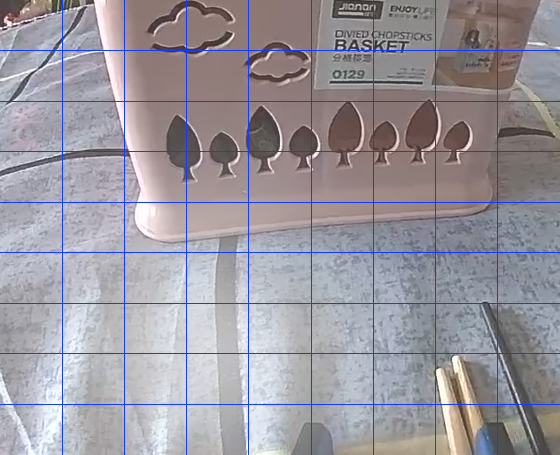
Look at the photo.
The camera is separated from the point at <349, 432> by 0.123 m.
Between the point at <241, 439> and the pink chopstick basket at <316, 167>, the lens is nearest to the point at <241, 439>.
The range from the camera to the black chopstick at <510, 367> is 0.130 m.
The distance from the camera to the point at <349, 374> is 0.136 m.
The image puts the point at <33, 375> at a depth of 0.145 m.
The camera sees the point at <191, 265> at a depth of 0.174 m.
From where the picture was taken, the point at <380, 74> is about 0.153 m away.
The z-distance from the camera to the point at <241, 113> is 0.162 m.
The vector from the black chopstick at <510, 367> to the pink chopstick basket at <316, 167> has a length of 0.096 m.
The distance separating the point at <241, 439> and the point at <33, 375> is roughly 0.076 m.
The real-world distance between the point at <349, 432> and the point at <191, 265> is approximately 0.082 m.
